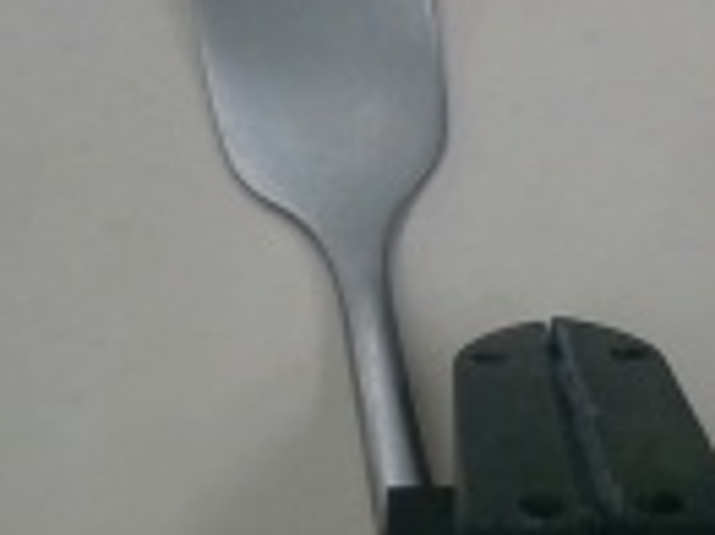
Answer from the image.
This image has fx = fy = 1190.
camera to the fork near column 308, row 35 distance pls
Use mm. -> 125mm
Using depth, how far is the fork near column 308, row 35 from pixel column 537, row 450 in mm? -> 59mm
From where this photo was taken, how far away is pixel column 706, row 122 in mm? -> 123mm
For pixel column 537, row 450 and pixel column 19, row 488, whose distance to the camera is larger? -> Pixel column 19, row 488
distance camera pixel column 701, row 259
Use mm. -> 119mm
